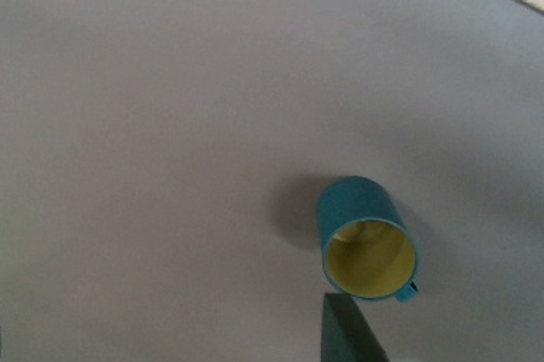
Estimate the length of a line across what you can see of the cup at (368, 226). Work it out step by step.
True size ≈ 11.1 cm
Edge pixels: (368, 179), (368, 298)
Size in the image = 298 - 179 = 119 px
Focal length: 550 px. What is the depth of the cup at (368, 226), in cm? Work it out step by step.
Distance = focal length · true size / size in the image = 550 · 11.1 / 119 = 51.3 cm
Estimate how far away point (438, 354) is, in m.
0.601
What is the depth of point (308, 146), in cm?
55.1
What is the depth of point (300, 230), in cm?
57.9
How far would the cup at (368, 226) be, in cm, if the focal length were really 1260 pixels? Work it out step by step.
Distance = focal length · true size / size in the image = 1260 · 11.1 / 119 = 117.5 cm
